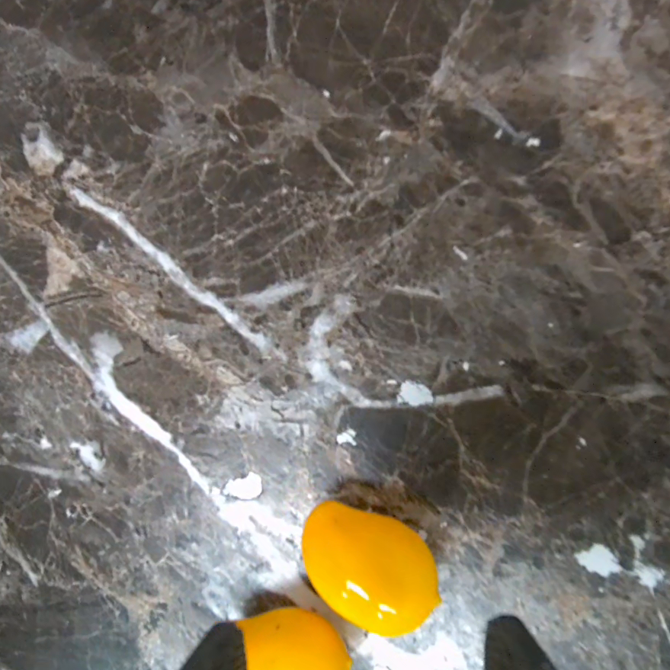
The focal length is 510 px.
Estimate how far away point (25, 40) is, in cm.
16.4
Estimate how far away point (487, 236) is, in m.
0.139
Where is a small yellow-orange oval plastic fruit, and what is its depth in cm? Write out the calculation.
Position in the image: (370, 563)
Edges: (302, 536), (439, 604)
Size in pixels = √((439 - 302)² + (604 - 536)²) = 153 px
Physical size ≈ 3.9 cm
Depth = focal length · physical size / size in pixels = 510 · 3.9 / 153 = 13.0 cm
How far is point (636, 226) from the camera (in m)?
0.131
